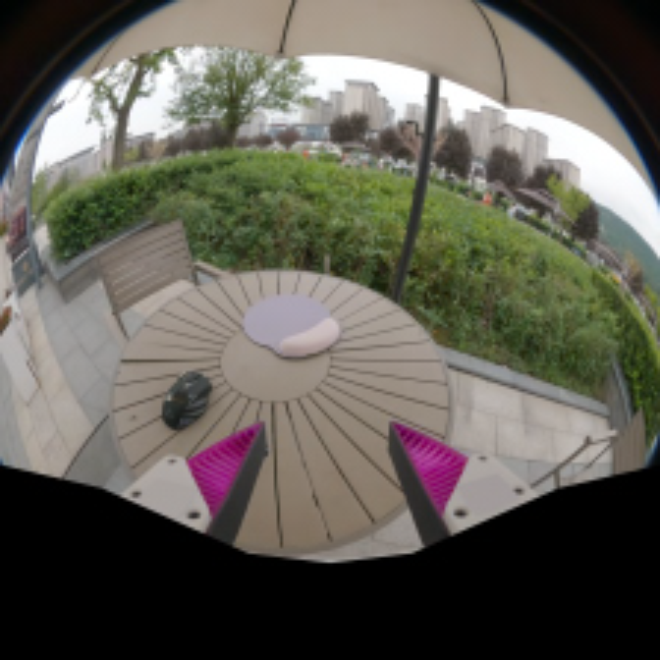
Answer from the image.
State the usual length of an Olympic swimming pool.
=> 50 metres
Need depth of the spot @ (142, 266) from the camera. Give it in centimetres. Round it. Tell me briefly.
=> Somewhere near 90 centimeters.
how far is it the parasol pole @ (422, 184) to the pale oval mouse mat @ (293, 322)
Give it in centimetres. Round it. Tell me briefly.
=> About 77 centimeters, straight-line.
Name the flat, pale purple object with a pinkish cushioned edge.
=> a mouse pad with wrist rest
Say which is more distant from the camera: the parasol pole @ (422, 184) or the green hedge @ (355, 213). Tell me briefly.
=> It would be the green hedge.
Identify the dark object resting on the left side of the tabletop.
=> It is a black computer mouse.
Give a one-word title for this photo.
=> Patio
